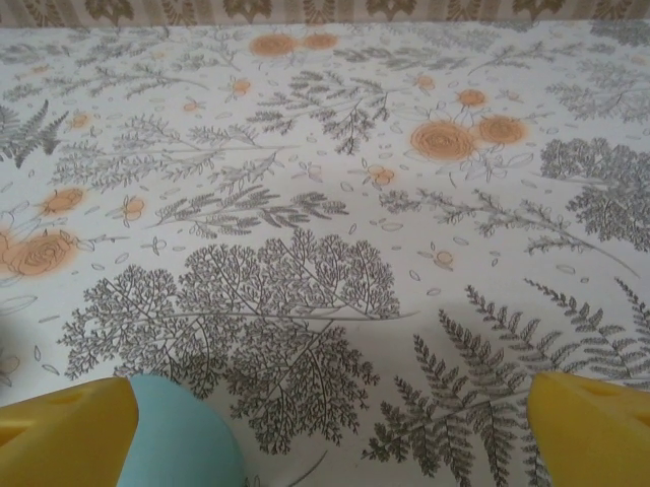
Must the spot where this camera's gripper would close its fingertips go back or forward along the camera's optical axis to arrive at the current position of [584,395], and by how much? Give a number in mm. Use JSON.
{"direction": "back", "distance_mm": 17}

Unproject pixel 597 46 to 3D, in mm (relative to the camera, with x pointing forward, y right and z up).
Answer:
(325, 223, 163)

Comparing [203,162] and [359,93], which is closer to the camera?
[203,162]

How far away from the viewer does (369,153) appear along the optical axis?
0.822 feet

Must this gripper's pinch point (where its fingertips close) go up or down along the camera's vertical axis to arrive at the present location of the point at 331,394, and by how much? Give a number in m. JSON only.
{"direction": "down", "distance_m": 0.026}

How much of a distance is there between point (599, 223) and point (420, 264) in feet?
0.336

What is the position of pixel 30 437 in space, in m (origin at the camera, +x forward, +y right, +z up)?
(0.065, -0.049, -0.032)

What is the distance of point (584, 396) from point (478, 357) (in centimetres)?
9.6

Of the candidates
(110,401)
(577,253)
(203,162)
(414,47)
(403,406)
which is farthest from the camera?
(414,47)

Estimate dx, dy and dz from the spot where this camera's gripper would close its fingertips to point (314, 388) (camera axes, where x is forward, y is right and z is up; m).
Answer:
(0.070, -0.007, -0.024)

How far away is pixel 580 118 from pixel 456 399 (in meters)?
0.219

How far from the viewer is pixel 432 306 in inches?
7.25

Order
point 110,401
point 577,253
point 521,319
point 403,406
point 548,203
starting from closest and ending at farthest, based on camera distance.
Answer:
point 110,401
point 403,406
point 521,319
point 577,253
point 548,203

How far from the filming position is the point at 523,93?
0.939ft

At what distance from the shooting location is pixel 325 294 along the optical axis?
0.190 m

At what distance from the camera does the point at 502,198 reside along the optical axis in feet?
0.736

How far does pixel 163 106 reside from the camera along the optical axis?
0.951ft

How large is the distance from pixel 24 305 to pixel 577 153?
32.0 cm

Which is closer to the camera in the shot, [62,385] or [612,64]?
[62,385]

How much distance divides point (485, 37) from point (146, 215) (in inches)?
12.24

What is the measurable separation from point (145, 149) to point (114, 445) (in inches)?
8.55

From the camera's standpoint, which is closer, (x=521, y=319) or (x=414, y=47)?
(x=521, y=319)

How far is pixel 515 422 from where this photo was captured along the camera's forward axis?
152 millimetres

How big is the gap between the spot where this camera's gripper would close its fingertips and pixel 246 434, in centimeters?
7.8

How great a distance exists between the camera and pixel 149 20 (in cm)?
38.1

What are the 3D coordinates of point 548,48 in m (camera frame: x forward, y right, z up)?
(0.325, 0.183, 0.162)

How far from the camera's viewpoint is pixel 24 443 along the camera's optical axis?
6.3cm
